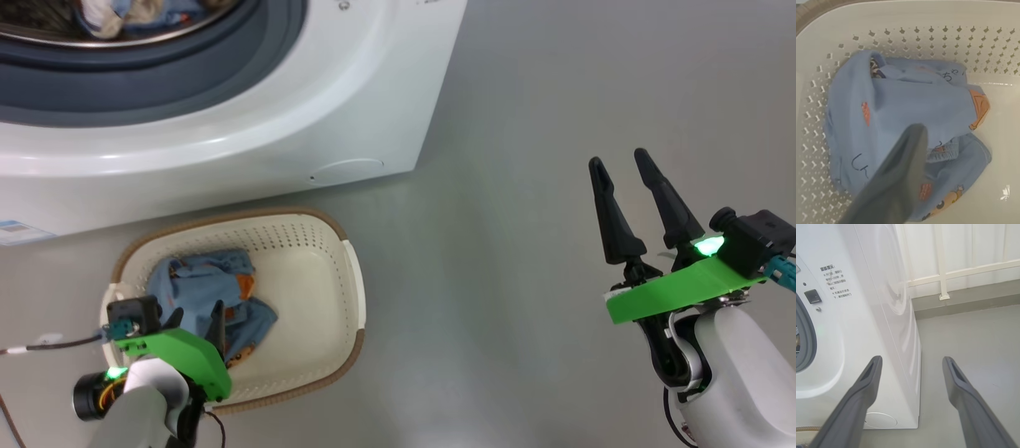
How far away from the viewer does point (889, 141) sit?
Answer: 8.9 inches
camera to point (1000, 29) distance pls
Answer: 10.6 inches
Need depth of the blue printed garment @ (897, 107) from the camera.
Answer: 9.3 inches
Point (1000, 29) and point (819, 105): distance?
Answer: 6.9 inches
